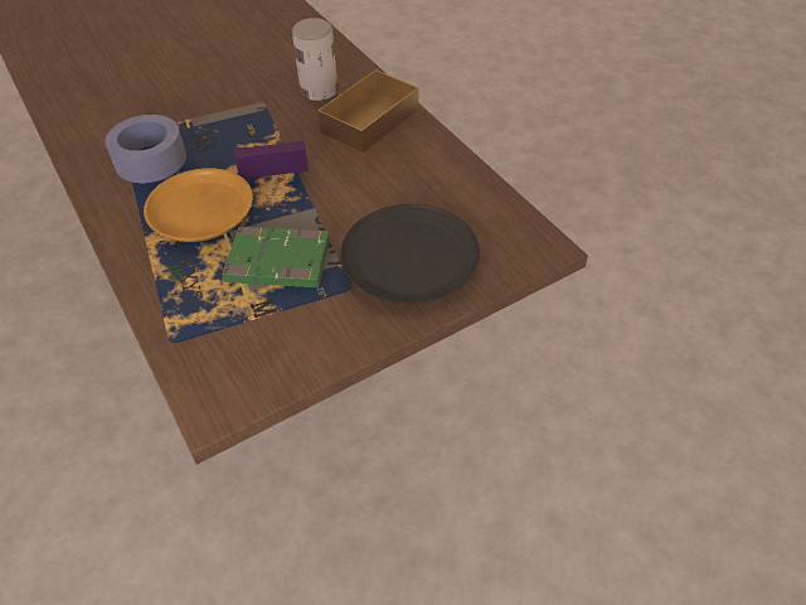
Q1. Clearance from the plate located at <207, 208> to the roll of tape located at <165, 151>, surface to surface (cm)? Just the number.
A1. 3

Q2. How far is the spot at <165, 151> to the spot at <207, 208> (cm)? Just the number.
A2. 12

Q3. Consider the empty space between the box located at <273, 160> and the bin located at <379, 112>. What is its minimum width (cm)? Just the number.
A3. 8

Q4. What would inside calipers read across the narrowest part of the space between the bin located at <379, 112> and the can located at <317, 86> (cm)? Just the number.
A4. 5

